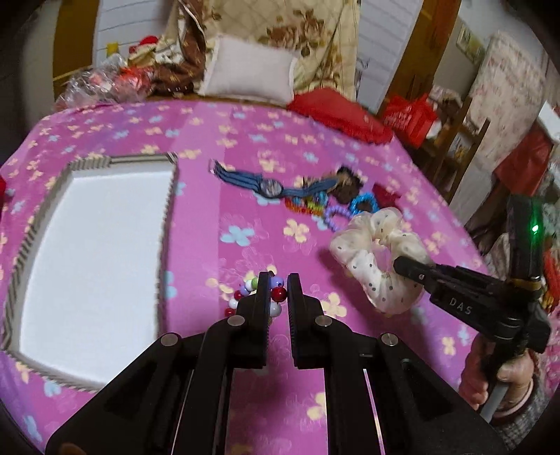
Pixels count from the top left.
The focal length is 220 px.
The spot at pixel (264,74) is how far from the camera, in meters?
About 0.749 meters.
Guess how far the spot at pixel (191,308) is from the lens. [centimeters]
20.0 centimeters, roughly.
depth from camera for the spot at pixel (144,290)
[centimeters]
About 19.2 centimeters from the camera.
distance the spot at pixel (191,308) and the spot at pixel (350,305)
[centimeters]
Close to 18.8 centimeters.
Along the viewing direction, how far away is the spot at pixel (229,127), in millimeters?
Estimated at 481 millimeters.
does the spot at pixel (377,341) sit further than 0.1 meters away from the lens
No.
